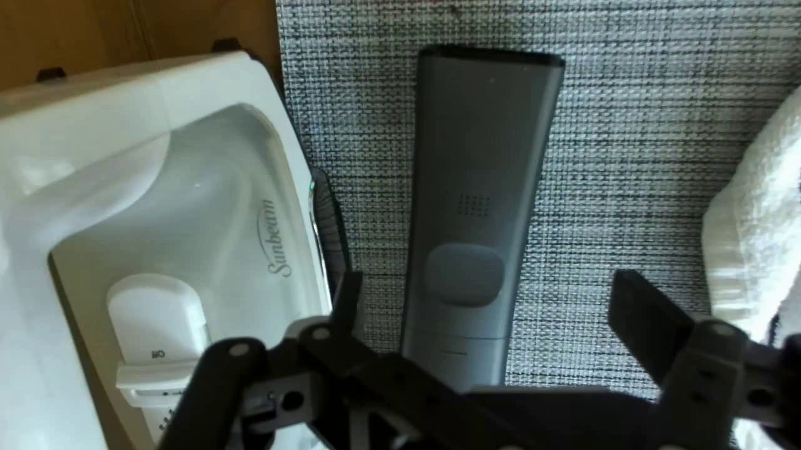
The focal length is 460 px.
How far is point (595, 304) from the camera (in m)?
0.21
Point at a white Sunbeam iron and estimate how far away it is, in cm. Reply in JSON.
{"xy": [263, 187], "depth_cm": 16.5}
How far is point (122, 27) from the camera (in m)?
0.19
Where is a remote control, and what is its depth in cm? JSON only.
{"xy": [475, 169], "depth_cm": 16.8}
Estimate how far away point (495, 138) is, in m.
0.16
